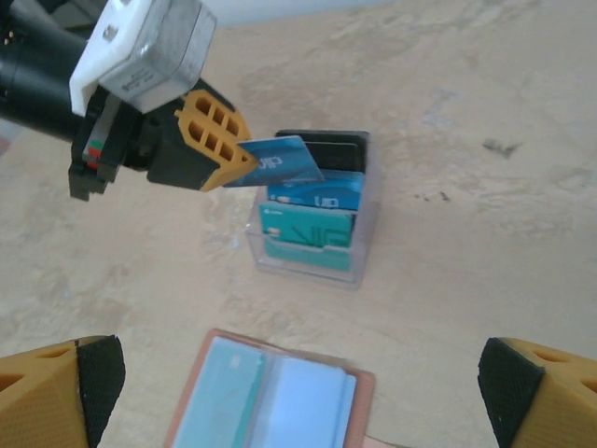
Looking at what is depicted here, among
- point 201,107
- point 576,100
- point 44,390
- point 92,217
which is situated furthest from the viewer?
point 92,217

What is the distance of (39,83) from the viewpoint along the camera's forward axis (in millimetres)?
180

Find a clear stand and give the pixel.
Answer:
(312, 245)

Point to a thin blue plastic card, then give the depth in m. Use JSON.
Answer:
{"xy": [280, 161], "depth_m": 0.246}

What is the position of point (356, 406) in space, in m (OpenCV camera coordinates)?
(0.046, 0.141, 0.278)

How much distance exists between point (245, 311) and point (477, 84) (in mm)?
345

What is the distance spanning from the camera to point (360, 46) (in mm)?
494

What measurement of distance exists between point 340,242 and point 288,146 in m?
0.116

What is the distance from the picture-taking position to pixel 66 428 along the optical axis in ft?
0.246

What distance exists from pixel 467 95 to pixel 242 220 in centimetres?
28.2

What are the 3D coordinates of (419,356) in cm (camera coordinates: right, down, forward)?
(9.6, 10.5, 28.6)

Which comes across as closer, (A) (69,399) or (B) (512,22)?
(A) (69,399)

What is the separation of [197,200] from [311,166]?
23.2cm

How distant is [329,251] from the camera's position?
1.066ft

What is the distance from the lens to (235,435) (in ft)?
0.951

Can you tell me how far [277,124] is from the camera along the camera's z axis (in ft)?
1.536

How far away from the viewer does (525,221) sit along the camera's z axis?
1.021ft

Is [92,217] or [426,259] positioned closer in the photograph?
[426,259]

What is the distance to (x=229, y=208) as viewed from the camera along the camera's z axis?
1.390ft
